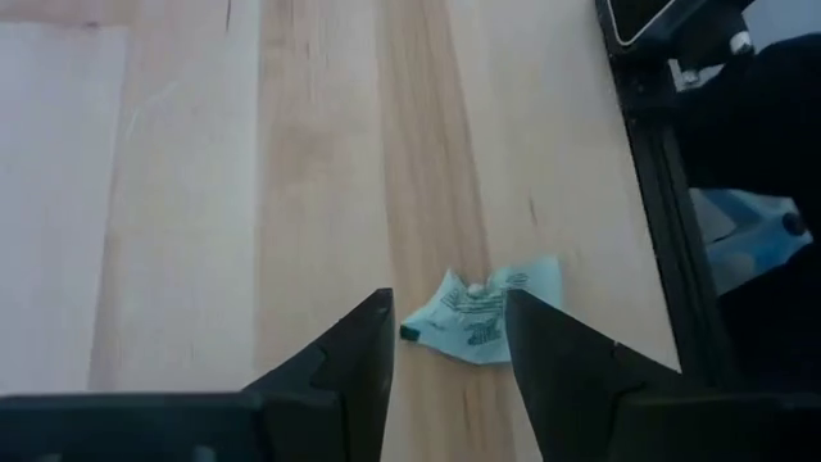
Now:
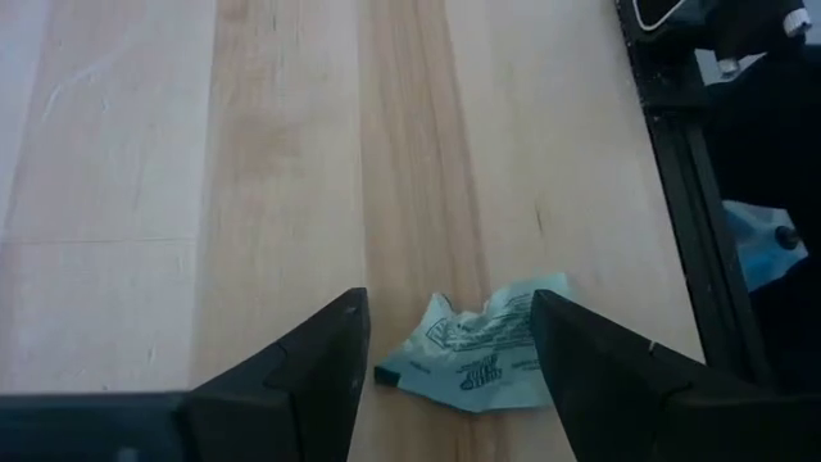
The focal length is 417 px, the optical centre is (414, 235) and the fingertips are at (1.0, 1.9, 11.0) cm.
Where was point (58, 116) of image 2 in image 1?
[140, 134]
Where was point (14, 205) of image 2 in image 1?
[115, 207]
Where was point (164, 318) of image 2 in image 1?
[231, 300]
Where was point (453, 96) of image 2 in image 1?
[459, 107]
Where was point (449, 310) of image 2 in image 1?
[460, 283]
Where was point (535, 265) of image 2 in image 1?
[530, 250]
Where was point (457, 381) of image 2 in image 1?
[465, 337]
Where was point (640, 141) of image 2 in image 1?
[619, 142]
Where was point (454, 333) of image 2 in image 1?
[464, 299]
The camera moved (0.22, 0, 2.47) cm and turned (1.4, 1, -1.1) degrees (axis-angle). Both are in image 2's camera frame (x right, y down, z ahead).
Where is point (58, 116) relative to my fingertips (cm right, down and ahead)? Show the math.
Match in image 1: (140, 134)
Lens distortion: small
Corrected for the turn = (140, 134) rotated by (-1.4, -1, 1.1) degrees = (133, 138)
Disparity in x = 133 - 58 = 75 px
Pixels from centre = 133 - 414 = -281 px
Depth = (focal length * move right - pixels from centre * move ahead) / disparity = (417 * 0.22 - (-281) * 2.47) / 75 = (91.74 - (-694.07)) / 75 = 785.81 / 75 = 10.5 cm
Right of the camera = (x - centre x) * depth / focal length = (58 - 414) * 10.5 / 417 = -9.0 cm
Down from the camera = (y - centre y) * depth / focal length = (116 - 235) * 10.5 / 417 = -3.0 cm
From the fingertips = (right, down, depth) - fingertips = (-9.0, -3.0, 10.5) - (1.0, 1.9, 11.0) = (-10.0, -4.9, -0.5) cm
If I closed now, would that point be between the fingertips? no
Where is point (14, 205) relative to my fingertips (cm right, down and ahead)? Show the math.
Match in image 1: (115, 207)
Lens distortion: small
Corrected for the turn = (115, 207) rotated by (-1.4, -1, 1.1) degrees = (105, 211)
Disparity in x = 105 - 14 = 91 px
Pixels from centre = 105 - 414 = -309 px
Depth = (focal length * move right - pixels from centre * move ahead) / disparity = (417 * 0.22 - (-309) * 2.47) / 91 = (91.74 - (-763.23)) / 91 = 854.97 / 91 = 9.4 cm
Right of the camera = (x - centre x) * depth / focal length = (14 - 414) * 9.4 / 417 = -9.0 cm
Down from the camera = (y - centre y) * depth / focal length = (205 - 235) * 9.4 / 417 = -0.7 cm
From the fingertips = (right, down, depth) - fingertips = (-9.0, -0.7, 9.4) - (1.0, 1.9, 11.0) = (-10.0, -2.6, -1.6) cm
If I closed now, would that point be between the fingertips? no
